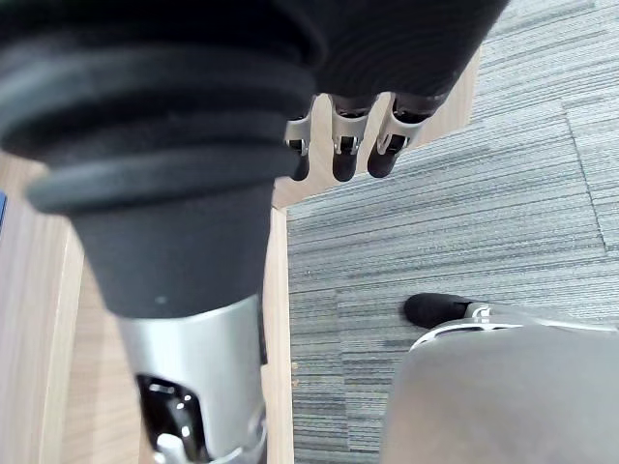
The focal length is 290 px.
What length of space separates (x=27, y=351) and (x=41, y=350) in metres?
0.02

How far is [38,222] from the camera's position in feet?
0.96

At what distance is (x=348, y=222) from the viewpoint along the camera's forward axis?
68.0 cm

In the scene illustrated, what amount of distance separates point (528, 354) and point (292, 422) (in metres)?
0.58

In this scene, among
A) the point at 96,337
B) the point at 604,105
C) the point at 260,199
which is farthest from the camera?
the point at 604,105

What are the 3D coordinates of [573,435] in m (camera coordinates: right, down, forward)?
(0.101, 0.071, 0.103)

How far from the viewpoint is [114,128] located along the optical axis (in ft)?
0.14

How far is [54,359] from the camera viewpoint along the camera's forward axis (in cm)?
24.3

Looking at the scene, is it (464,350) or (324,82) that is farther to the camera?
(464,350)

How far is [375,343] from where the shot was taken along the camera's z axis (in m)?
0.59

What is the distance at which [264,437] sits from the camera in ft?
0.25

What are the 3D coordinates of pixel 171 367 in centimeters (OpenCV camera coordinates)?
(-2.4, 2.3, 5.4)

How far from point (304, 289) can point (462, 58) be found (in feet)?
2.07

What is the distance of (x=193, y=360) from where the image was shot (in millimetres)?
55

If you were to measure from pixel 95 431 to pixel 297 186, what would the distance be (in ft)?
1.69

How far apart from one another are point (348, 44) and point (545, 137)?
0.70 meters

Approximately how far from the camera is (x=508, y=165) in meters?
0.57

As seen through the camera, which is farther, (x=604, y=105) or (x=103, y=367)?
(x=604, y=105)

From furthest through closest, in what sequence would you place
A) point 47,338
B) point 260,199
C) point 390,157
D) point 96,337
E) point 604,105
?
point 604,105 → point 96,337 → point 47,338 → point 390,157 → point 260,199

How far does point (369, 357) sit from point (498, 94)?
2.036ft

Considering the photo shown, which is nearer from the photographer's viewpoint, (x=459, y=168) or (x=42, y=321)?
(x=42, y=321)

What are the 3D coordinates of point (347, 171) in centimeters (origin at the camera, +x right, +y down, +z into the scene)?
(3.1, -4.7, 18.8)

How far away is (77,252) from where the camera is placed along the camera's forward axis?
275 millimetres
